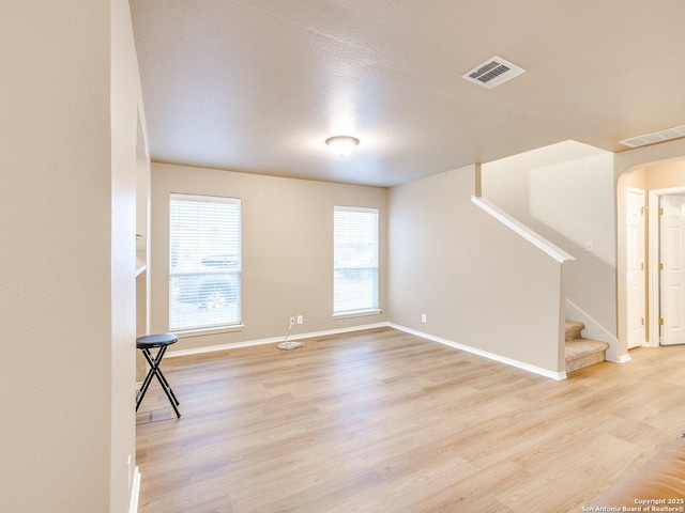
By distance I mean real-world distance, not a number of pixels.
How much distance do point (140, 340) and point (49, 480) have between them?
76.5 inches

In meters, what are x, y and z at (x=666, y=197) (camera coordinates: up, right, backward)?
(0.85, 4.63, -4.68)

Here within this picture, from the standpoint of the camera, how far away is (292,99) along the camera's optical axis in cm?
256

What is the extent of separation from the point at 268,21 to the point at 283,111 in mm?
1054

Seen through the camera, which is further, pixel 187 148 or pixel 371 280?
pixel 371 280

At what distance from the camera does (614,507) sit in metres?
0.87

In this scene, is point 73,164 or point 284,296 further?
point 284,296

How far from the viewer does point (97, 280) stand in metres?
0.96

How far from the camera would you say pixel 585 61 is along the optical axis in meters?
2.04

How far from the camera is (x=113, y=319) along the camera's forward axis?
3.44 feet

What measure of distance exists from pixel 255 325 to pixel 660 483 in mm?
4492

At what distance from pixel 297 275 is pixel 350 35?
3.79 metres

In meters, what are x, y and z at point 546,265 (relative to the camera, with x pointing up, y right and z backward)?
(-0.10, 2.27, -3.63)

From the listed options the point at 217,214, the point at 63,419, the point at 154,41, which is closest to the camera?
the point at 63,419

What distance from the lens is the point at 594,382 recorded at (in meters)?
3.42

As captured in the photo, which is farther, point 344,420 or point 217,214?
point 217,214

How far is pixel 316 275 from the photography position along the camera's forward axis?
5.36m

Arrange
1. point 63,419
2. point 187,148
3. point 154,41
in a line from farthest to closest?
point 187,148, point 154,41, point 63,419

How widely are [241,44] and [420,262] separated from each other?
162 inches

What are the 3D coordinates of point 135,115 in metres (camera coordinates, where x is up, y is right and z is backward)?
(0.76, -1.11, -1.76)

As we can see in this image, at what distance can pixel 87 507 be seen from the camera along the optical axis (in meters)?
0.92

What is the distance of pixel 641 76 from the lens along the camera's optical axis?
2215mm

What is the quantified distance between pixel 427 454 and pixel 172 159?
4.23 metres
